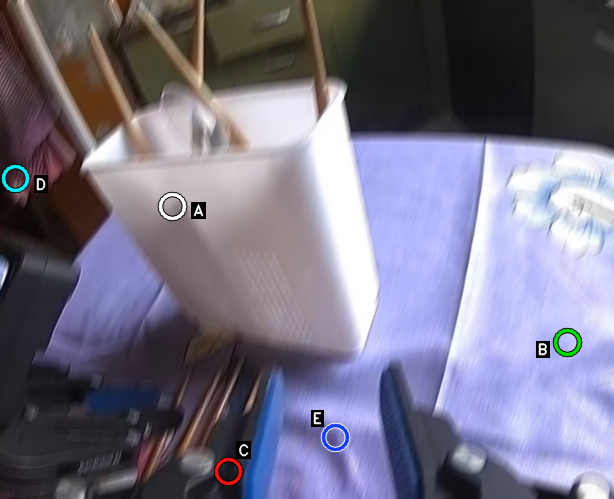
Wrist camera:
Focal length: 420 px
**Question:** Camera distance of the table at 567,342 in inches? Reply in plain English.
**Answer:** The table at 567,342 appears at a camera distance of 8.8 inches.

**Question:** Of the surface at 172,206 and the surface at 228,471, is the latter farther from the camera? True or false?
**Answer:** False.

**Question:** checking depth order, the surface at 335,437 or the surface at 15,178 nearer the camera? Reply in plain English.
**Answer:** Checking the surface at 335,437 against the surface at 15,178, the one with less depth is the surface at 335,437.

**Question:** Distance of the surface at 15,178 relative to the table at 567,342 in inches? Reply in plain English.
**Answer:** A string stretched from the table at 567,342 to the surface at 15,178 would measure 63.2 inches.

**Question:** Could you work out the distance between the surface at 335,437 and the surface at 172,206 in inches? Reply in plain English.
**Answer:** Measured point to point, the surface at 335,437 and the surface at 172,206 are 6.2 inches apart.

